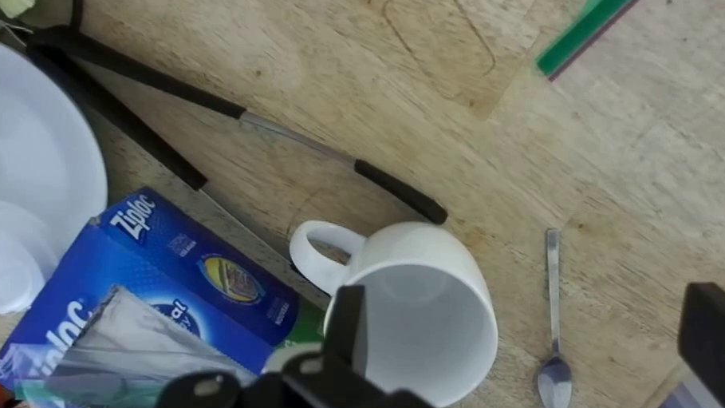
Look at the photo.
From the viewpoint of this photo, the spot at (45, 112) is 15.3 in away.
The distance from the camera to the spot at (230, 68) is 15.1 in.
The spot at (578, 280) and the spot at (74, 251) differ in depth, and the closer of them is the spot at (74, 251).
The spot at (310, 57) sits 14.9 in from the camera.
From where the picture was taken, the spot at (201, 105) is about 14.4 in away.
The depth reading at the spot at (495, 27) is 14.3 in.
